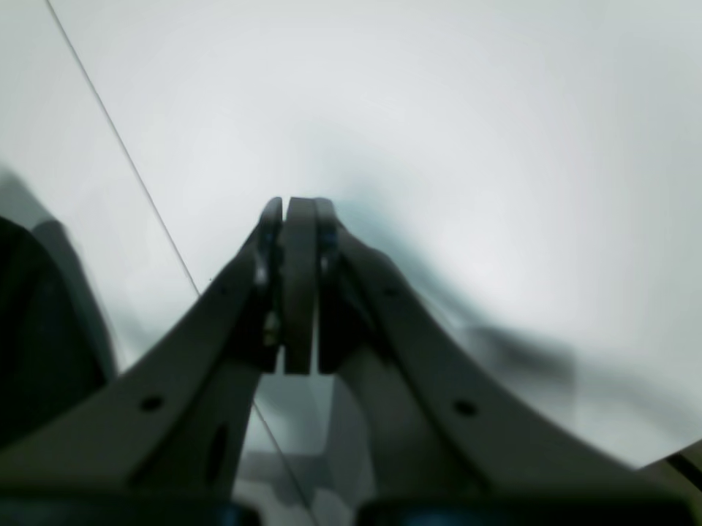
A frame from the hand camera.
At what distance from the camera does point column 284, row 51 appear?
Approximately 0.163 m.
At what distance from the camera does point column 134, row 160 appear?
Approximately 0.173 m.
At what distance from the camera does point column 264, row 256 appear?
Approximately 0.092 m.
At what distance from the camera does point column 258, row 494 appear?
Approximately 0.174 m.
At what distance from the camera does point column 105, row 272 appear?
Approximately 0.177 m.
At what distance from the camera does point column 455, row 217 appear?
Approximately 0.160 m.
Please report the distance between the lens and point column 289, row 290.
Approximately 0.090 m.
